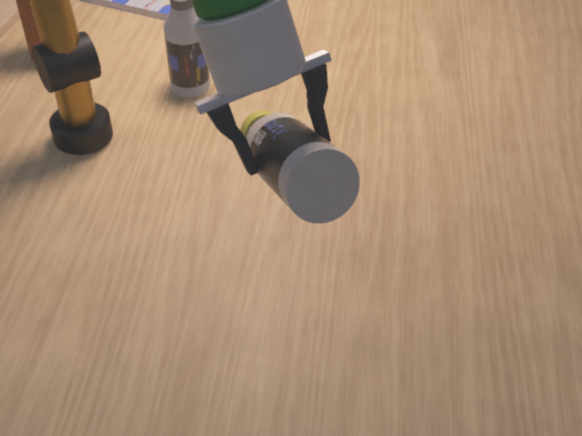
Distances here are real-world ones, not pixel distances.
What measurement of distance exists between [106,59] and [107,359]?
0.54 m

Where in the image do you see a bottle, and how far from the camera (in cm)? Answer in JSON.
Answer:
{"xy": [185, 52], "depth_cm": 103.4}

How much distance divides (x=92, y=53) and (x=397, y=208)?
0.40 meters

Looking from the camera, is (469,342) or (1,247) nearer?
(469,342)

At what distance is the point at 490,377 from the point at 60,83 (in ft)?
1.88

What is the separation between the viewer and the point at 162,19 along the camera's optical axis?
1.23 meters

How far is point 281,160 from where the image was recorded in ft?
1.51

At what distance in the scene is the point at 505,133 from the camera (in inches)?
40.36

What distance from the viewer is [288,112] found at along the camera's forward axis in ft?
3.47

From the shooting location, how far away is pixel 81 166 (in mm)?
976

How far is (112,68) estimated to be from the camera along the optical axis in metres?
1.13

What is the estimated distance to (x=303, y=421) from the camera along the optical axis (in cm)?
71.8

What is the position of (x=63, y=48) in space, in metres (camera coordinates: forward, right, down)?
(0.907, -0.259, -0.193)

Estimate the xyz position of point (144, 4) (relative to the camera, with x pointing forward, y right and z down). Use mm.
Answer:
(1244, -229, -334)

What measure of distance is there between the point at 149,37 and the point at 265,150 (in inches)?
30.24

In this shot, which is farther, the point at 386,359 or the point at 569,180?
the point at 569,180

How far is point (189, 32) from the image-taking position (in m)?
1.02

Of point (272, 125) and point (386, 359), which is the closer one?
point (272, 125)
